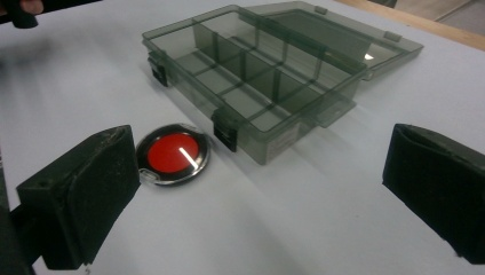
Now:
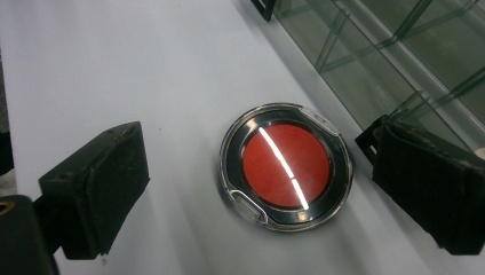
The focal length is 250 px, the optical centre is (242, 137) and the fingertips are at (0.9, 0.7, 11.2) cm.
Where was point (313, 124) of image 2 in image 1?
[188, 130]
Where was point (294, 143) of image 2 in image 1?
[177, 141]
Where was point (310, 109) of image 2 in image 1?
[187, 124]
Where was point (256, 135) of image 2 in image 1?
[156, 142]
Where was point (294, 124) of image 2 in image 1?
[177, 132]
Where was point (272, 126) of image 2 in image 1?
[165, 136]
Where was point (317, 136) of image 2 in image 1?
[190, 135]
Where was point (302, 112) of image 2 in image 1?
[182, 126]
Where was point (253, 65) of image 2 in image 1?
[157, 111]
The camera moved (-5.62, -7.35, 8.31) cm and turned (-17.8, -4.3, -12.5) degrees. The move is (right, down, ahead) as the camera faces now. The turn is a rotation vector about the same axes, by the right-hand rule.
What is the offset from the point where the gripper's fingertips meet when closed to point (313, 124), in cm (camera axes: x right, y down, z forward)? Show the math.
In image 1: (188, 130)
Lens distortion: small
Without the rotation = (188, 130) rotated by (17.8, 4.3, 12.5) degrees = (216, 40)
Disparity in x = 216 − 313 = -97 px
Pixels from centre = 216 − 242 = -26 px
Depth = (focal length × move right − pixels from centre × move ahead) ÷ disparity = (250 × (-5.62) − (-26) × 8.31) ÷ (-97) = (-1405 − (-216.06)) ÷ (-97) = -1188.94 ÷ (-97) = 12.3 cm
Right of the camera = (x − centre x) × depth ÷ focal length = (313 − 242) × 12.3 ÷ 250 = 3.5 cm
Down from the camera = (y − centre y) × depth ÷ focal length = (124 − 137) × 12.3 ÷ 250 = -0.6 cm
From the fingertips = (right, down, depth) − fingertips = (3.5, -0.6, 12.3) − (0.9, 0.7, 11.2) = (2.6, -1.3, 1.1) cm
Between the fingers? maybe
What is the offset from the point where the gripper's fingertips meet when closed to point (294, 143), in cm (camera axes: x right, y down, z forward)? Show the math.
In image 1: (177, 141)
Lens distortion: small
Without the rotation = (177, 141) rotated by (17.8, 4.3, 12.5) degrees = (203, 49)
Disparity in y = 49 − 143 = -94 px
Pixels from centre = 49 − 137 = -88 px
Depth = (focal length × move down − pixels from centre × move ahead) ÷ disparity = (250 × (-7.35) − (-88) × 8.31) ÷ (-94) = (-1837.5 − (-731.28)) ÷ (-94) = -1106.22 ÷ (-94) = 11.8 cm
Right of the camera = (x − centre x) × depth ÷ focal length = (294 − 242) × 11.8 ÷ 250 = 2.5 cm
Down from the camera = (y − centre y) × depth ÷ focal length = (143 − 137) × 11.8 ÷ 250 = 0.3 cm
From the fingertips = (right, down, depth) − fingertips = (2.5, 0.3, 11.8) − (0.9, 0.7, 11.2) = (1.6, -0.4, 0.6) cm
Between the fingers? maybe
